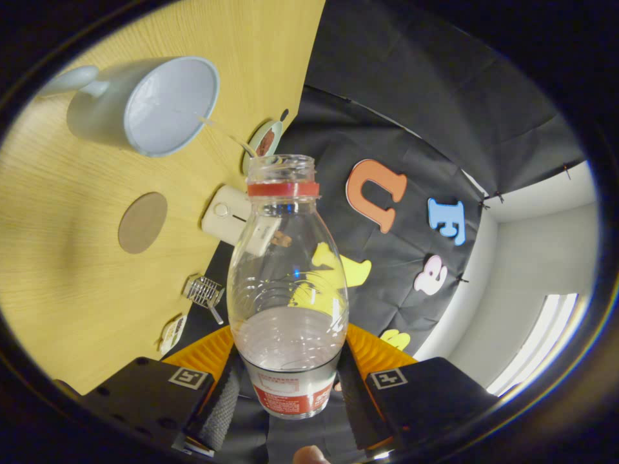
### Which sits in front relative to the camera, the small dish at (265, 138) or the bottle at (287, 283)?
The bottle.

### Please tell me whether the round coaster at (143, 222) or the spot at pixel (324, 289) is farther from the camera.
The round coaster at (143, 222).

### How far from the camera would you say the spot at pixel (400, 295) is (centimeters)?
99.0 centimeters.

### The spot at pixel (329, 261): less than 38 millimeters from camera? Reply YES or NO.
NO.

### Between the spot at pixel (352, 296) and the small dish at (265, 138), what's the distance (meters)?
0.794 meters.

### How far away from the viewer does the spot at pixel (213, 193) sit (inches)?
17.9 inches.

